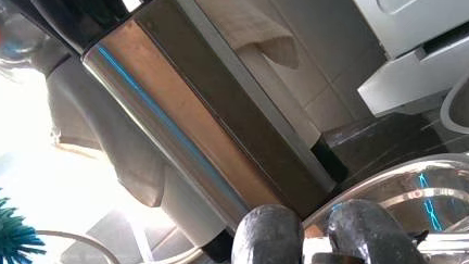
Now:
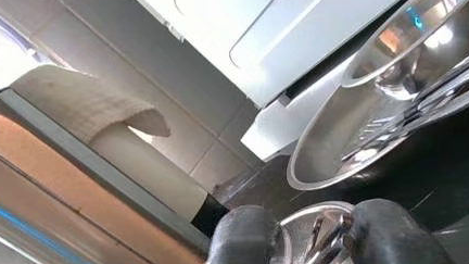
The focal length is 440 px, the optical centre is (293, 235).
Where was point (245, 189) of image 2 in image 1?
[360, 137]
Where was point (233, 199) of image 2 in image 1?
[344, 145]
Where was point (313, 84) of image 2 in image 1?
[459, 40]
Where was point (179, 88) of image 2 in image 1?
[306, 25]
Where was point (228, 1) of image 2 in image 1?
out of view
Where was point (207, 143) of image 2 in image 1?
[320, 87]
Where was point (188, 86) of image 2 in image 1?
[314, 25]
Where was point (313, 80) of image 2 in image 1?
[460, 36]
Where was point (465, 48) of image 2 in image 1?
out of view
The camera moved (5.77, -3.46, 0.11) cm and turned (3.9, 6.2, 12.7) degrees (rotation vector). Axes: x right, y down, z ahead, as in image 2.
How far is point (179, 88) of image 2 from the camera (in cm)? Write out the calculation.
In image 1: (306, 25)
Lens distortion: small
Without the rotation = (306, 25) rotated by (-3.9, -6.2, -12.7) degrees = (217, 66)
Parallax in x = 217 - 179 = 38 px
Pixels from centre = 217 - 293 = -76 px
Depth = (focal length * move right - pixels from centre * move ahead) / parallax = (440 * 5.77 - (-76) * 0.11) / 38 = (2538.8 - (-8.36)) / 38 = 2547.16 / 38 = 67.0 cm
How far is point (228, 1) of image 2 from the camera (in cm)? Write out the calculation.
In image 1: out of view, so can't triangulate
Estimated depth ~ 46.3 cm
